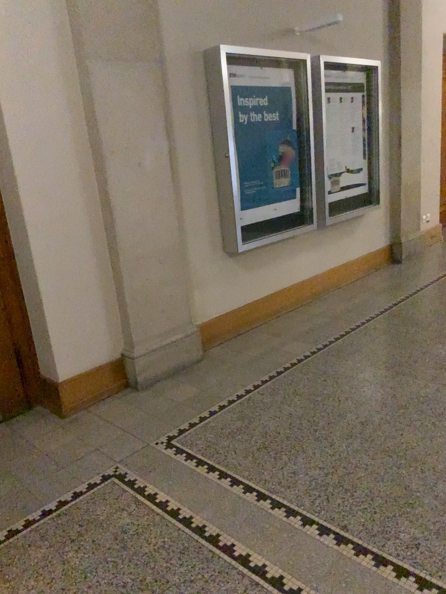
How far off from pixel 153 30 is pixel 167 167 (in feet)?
2.80

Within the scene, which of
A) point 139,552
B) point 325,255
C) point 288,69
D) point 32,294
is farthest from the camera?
point 325,255

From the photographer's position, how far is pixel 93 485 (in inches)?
93.0

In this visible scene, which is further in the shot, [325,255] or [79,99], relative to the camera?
[325,255]

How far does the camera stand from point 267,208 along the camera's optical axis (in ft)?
13.7

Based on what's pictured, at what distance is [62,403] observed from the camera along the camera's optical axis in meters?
3.03

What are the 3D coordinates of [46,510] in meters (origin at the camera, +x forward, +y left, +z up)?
(2.22, 0.79, -0.99)

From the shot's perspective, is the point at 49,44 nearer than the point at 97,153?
Yes

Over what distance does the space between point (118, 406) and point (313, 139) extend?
287 centimetres

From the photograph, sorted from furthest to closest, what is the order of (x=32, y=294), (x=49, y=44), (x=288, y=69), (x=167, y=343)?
1. (x=288, y=69)
2. (x=167, y=343)
3. (x=32, y=294)
4. (x=49, y=44)

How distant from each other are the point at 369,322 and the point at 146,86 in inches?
99.1

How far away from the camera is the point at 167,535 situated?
2.01 m

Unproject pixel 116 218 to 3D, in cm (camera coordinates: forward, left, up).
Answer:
(308, 66, 45)

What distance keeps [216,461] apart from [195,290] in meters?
1.63

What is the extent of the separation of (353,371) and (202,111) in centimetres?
215

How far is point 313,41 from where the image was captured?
4.45m

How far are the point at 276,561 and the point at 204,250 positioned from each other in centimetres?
242

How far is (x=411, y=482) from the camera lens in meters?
2.17

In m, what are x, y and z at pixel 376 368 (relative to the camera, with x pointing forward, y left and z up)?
(3.26, -1.02, -0.52)

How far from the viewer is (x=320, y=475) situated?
227 centimetres

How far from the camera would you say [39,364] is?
309 centimetres

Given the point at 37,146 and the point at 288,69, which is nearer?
the point at 37,146

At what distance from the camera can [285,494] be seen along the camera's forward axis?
2.18 m
